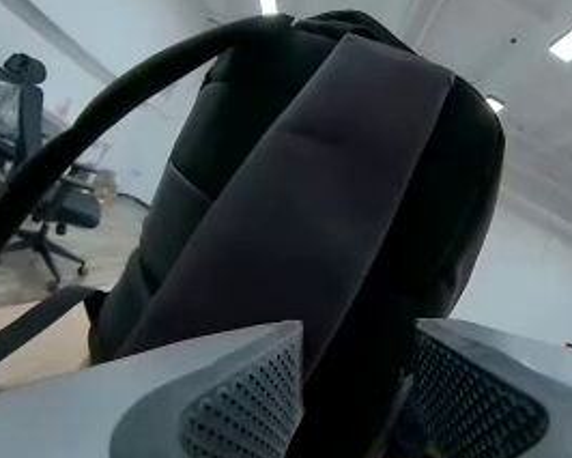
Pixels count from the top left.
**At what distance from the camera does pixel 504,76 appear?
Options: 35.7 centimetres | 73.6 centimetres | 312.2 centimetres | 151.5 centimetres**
312.2 centimetres

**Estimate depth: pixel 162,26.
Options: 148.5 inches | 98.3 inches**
148.5 inches

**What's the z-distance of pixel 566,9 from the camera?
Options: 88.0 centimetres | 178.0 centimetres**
178.0 centimetres

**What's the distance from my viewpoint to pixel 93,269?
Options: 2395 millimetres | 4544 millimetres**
2395 millimetres

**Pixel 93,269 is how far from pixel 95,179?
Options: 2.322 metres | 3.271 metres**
2.322 metres

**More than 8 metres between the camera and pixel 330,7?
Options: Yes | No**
No

